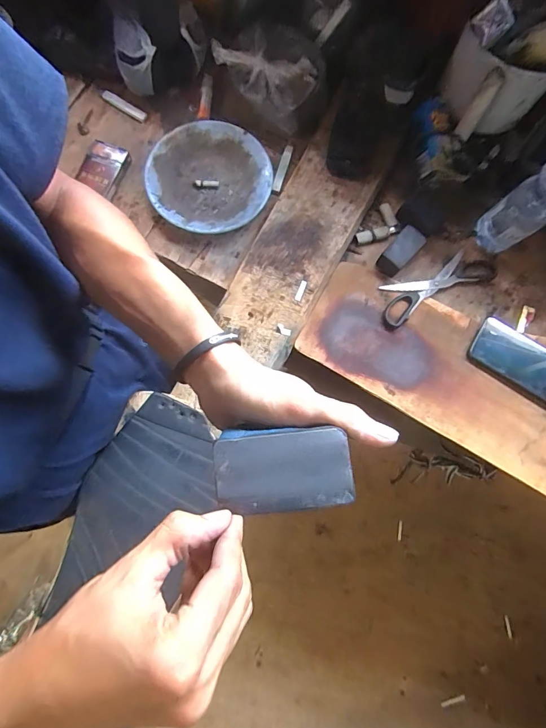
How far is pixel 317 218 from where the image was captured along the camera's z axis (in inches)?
24.48

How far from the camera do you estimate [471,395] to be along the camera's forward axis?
60.1 cm

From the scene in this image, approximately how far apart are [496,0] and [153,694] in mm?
787

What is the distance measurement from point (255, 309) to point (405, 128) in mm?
367

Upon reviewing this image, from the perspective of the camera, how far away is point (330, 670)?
1.230m

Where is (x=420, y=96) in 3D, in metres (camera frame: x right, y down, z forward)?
(0.236, -0.427, 0.632)

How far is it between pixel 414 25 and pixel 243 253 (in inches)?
20.17

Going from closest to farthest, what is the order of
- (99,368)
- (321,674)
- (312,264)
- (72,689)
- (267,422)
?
1. (72,689)
2. (267,422)
3. (99,368)
4. (312,264)
5. (321,674)

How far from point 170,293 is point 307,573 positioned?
1230mm

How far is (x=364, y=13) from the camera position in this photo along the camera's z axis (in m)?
0.686

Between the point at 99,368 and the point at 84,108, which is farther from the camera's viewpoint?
the point at 84,108

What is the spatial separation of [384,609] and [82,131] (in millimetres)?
1477

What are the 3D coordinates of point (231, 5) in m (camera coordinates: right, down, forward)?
(-0.067, -0.582, 0.642)

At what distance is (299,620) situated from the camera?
1.243 metres

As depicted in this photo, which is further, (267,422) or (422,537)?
(422,537)

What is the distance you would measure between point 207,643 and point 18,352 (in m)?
0.263

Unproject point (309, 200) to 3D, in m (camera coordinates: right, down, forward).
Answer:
(0.057, -0.256, 0.619)

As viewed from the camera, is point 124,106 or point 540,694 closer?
point 124,106

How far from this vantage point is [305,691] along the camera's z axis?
1220mm

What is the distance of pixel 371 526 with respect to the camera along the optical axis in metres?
1.328

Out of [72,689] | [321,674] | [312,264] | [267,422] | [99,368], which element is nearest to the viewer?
[72,689]

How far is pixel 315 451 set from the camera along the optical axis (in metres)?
0.244

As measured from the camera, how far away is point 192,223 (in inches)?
23.40
